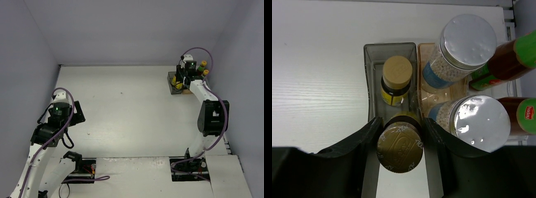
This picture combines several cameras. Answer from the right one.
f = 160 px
[INFO] object width the small brown bottle at x=400, y=150: 2.4cm
[INFO] the small brown bottle at x=400, y=150 z-depth: 9.6cm
